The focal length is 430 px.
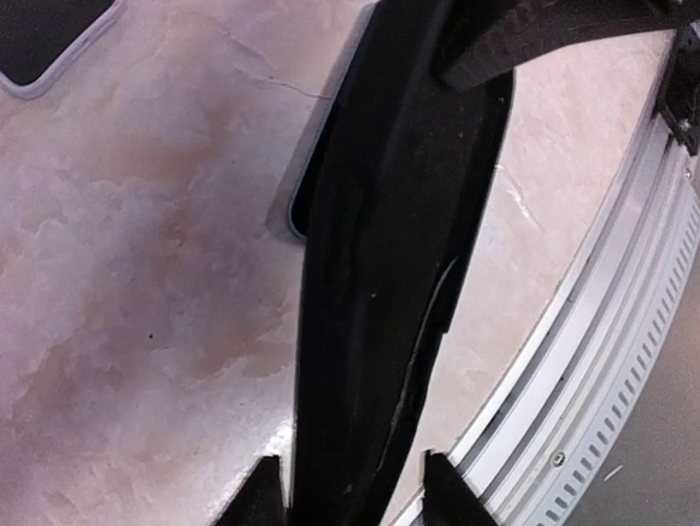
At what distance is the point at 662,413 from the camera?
27.3 centimetres

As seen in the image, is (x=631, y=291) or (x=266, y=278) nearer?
(x=266, y=278)

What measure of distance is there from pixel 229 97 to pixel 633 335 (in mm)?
303

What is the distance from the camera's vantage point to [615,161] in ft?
0.87

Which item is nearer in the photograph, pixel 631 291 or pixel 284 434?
pixel 284 434

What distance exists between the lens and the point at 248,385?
0.18 meters

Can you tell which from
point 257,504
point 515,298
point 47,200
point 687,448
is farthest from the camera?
point 687,448

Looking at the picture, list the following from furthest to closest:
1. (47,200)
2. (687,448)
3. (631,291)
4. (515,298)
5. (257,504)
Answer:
(687,448), (631,291), (515,298), (47,200), (257,504)

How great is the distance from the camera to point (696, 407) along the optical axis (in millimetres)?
295

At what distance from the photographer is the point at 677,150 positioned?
0.30 metres

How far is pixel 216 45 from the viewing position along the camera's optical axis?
0.18 meters

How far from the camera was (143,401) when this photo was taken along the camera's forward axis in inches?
6.62

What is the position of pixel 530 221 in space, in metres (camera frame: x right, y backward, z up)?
(0.107, -0.235, 0.024)

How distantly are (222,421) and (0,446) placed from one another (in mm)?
117

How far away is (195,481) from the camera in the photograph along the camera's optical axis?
172 millimetres

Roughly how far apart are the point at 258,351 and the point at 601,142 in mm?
267

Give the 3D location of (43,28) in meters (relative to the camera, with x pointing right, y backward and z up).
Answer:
(-0.148, -0.146, 0.113)

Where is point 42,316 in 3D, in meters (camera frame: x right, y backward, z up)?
(-0.138, -0.155, -0.024)

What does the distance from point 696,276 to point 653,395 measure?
0.395ft

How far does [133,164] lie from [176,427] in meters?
0.12

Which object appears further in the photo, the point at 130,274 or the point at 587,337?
the point at 587,337

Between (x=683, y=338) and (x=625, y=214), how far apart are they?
13.4 cm

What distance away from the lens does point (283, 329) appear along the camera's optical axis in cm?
18.9
